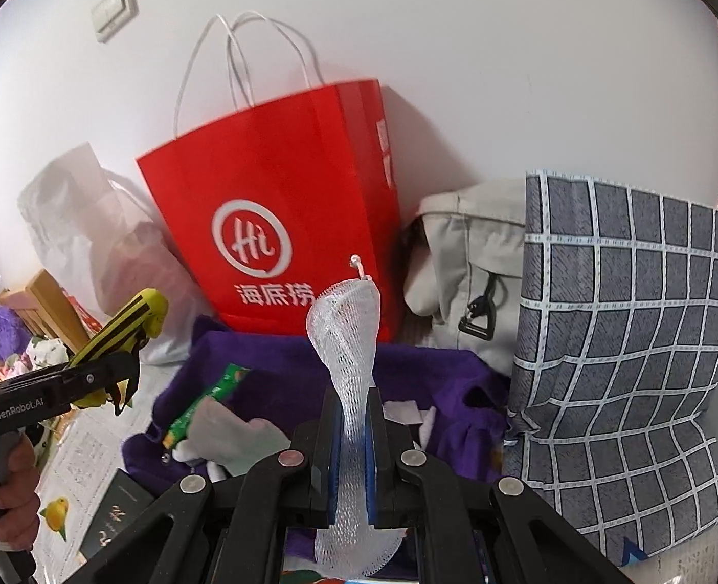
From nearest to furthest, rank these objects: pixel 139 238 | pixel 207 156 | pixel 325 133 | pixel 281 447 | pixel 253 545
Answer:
pixel 253 545 → pixel 325 133 → pixel 207 156 → pixel 281 447 → pixel 139 238

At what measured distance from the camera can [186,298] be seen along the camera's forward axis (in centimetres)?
37.4

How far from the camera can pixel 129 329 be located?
0.543 feet

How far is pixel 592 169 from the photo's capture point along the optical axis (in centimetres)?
25.7

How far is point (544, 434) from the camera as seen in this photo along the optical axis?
21.2 centimetres

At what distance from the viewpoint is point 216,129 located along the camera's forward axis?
21.7 centimetres

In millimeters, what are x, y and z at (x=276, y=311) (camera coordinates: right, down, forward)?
(-89, 21, 336)

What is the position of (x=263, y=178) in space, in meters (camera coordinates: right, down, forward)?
(-0.077, -0.093, 0.238)

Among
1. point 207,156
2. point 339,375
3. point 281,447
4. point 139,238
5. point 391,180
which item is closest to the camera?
point 339,375

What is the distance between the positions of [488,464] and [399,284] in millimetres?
198

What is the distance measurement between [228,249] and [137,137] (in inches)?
10.65

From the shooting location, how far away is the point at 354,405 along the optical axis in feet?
0.376

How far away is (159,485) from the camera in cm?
21.4

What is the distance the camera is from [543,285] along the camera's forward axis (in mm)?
177

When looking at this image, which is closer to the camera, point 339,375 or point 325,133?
point 339,375

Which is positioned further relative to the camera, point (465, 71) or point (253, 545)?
point (465, 71)

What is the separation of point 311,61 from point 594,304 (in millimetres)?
330

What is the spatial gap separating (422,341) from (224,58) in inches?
15.76

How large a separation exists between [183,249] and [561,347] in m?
0.373

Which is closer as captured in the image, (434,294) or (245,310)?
(434,294)

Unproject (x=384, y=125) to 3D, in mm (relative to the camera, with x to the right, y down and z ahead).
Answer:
(25, -162, 277)

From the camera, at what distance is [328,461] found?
0.074 meters

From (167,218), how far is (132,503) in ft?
0.944
